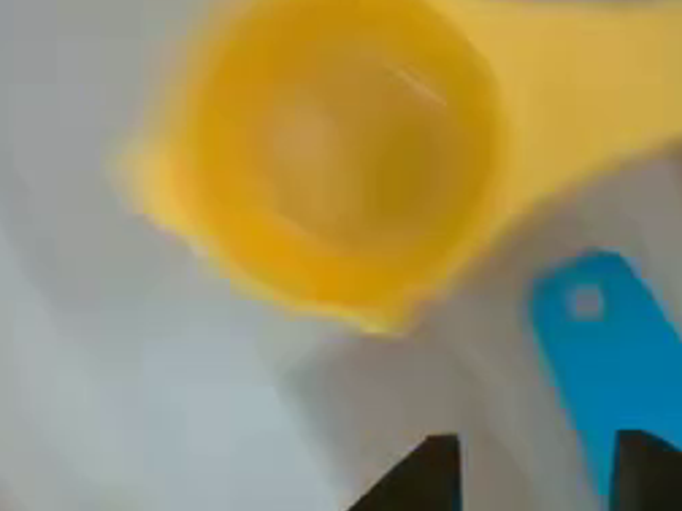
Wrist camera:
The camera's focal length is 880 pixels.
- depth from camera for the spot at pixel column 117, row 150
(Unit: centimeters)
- 24.7 cm
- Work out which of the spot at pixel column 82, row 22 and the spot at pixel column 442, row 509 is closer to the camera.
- the spot at pixel column 442, row 509
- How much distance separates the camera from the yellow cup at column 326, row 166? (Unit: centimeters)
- 23.3 cm
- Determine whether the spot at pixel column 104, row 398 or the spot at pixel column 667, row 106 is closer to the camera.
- the spot at pixel column 667, row 106
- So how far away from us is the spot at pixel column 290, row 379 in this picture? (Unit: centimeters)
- 24.6 cm
